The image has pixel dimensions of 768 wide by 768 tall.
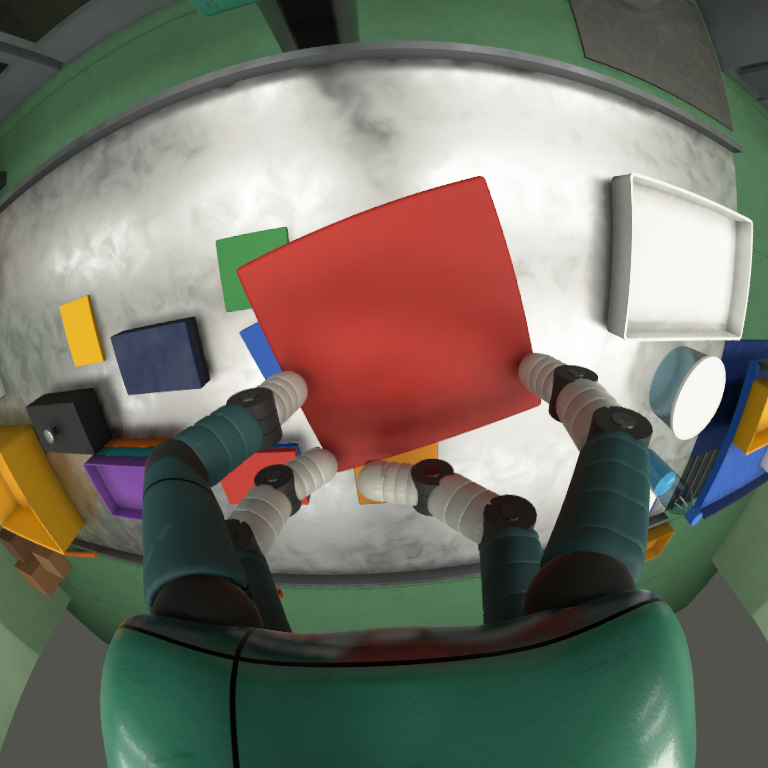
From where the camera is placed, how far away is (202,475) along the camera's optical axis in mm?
76

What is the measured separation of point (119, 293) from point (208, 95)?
1.168 feet

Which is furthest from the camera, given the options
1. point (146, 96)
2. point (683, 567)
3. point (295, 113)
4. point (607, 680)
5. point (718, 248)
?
point (683, 567)

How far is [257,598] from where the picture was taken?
0.072 metres

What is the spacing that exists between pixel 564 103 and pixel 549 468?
0.664 meters

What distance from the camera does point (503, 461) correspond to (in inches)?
23.16

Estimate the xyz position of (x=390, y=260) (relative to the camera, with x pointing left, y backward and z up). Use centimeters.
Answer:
(-0.2, -11.4, 4.4)

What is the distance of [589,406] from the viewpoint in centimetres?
8.2

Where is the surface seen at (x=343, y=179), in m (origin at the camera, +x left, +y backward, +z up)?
(0.055, -0.393, 0.277)

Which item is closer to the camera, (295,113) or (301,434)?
(295,113)

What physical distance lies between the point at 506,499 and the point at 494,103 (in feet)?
1.699

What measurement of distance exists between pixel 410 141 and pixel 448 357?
0.402m

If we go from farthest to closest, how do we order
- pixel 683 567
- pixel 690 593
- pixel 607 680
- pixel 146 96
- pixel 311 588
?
1. pixel 690 593
2. pixel 683 567
3. pixel 311 588
4. pixel 146 96
5. pixel 607 680

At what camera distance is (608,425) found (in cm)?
6.9

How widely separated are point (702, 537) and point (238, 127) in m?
5.037

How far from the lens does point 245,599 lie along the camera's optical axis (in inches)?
1.65

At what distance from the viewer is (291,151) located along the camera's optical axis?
371mm

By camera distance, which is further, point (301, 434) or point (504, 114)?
point (301, 434)

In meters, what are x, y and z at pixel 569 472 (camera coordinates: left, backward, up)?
(-0.390, -0.611, -0.186)

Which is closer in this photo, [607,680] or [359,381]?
[607,680]

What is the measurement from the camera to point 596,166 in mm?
375

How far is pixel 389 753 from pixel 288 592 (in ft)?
8.985

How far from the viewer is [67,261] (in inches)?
15.60
